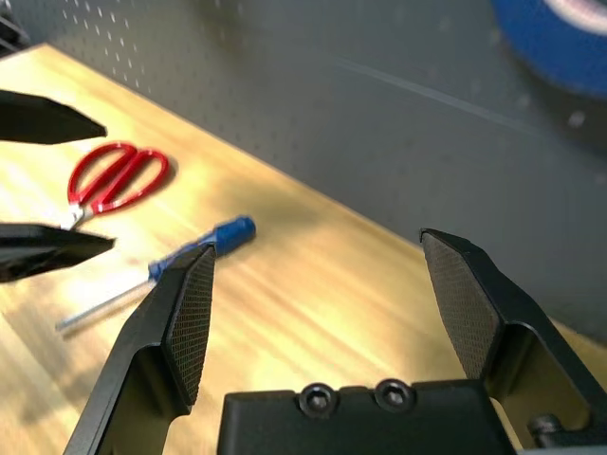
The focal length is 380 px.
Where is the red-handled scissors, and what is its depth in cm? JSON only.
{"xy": [115, 179], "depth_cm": 31.4}
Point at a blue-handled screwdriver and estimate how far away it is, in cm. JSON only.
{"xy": [234, 232], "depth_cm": 27.1}
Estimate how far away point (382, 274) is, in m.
0.273
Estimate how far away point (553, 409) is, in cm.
7.0
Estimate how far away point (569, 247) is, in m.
0.200
